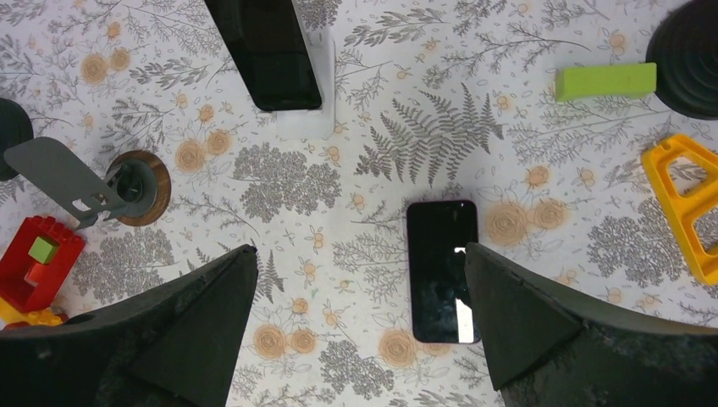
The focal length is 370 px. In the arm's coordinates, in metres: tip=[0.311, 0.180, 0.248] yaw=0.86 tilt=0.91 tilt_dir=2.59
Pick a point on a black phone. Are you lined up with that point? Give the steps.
Black phone: pixel (257, 23)
Where the gripper would land if lowered vertically: (409, 230)
Offset right in the picture: about -0.106 m
Offset up in the picture: about 0.167 m
Picture right, in the arm's axes = (cos(yaw), sin(yaw)) = (cos(0.86), sin(0.86)) = (0.652, 0.758)
Picture up, in the arm's axes = (-sin(yaw), cos(yaw)) = (-0.758, 0.652)
Move = offset right * picture right + offset up * picture up = -0.106 * (0.652, 0.758) + 0.167 * (-0.758, 0.652) = (-0.196, 0.029) m
Target = tip + move = (0.311, 0.180) + (-0.196, 0.029) = (0.115, 0.209) m
Length of the move = sqrt((-0.196)^2 + 0.029^2) = 0.198 m
Lined up (within 0.02 m)? 0.198 >= 0.02, so no
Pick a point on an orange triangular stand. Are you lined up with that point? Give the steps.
Orange triangular stand: pixel (687, 207)
Where the gripper would land if lowered vertically: (409, 230)
Offset right in the picture: about 0.249 m
Offset up in the picture: about 0.020 m
Picture right, in the arm's axes = (cos(yaw), sin(yaw)) = (cos(0.86), sin(0.86)) = (0.652, 0.758)
Picture up, in the arm's axes = (-sin(yaw), cos(yaw)) = (-0.758, 0.652)
Move = offset right * picture right + offset up * picture up = 0.249 * (0.652, 0.758) + 0.020 * (-0.758, 0.652) = (0.147, 0.202) m
Target = tip + move = (0.311, 0.180) + (0.147, 0.202) = (0.458, 0.382) m
Length of the move = sqrt(0.147^2 + 0.202^2) = 0.250 m
Lined up (within 0.02 m)? 0.250 >= 0.02, so no
